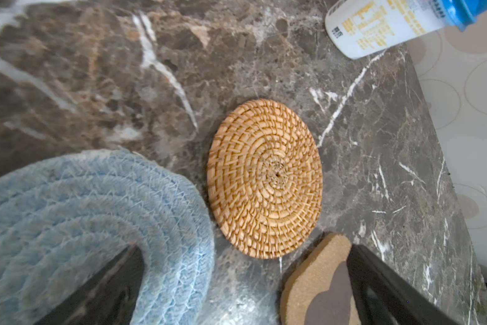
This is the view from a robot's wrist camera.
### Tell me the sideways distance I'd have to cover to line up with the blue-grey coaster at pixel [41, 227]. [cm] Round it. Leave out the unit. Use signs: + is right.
-8

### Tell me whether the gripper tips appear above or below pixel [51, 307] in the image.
above

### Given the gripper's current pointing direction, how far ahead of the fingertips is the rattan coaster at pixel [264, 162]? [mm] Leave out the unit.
64

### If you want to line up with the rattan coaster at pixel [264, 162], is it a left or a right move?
right

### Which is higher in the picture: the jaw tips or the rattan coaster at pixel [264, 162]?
the rattan coaster at pixel [264, 162]

